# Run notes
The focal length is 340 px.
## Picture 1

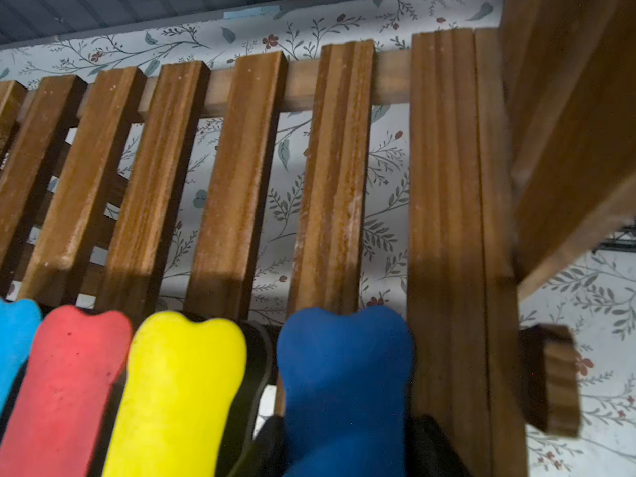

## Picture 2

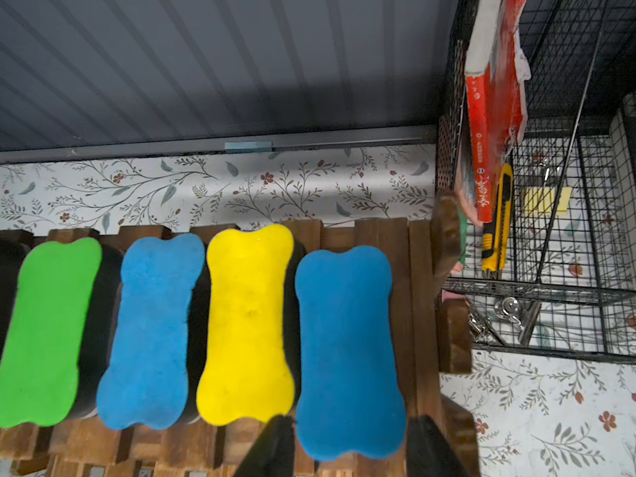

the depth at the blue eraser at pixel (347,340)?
about 5.0 in
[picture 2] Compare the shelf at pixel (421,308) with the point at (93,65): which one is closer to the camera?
the shelf at pixel (421,308)
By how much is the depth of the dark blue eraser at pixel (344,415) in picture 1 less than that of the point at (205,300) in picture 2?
2.6 in
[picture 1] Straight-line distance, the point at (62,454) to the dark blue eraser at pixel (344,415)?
about 3.5 in
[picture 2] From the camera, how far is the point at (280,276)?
about 5.5 in
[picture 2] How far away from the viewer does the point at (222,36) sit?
about 15.2 in
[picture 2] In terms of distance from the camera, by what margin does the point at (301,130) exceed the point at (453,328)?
about 16.0 in
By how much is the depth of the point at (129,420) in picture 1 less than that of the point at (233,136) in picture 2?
17.3 in
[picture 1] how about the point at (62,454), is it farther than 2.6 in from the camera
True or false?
true
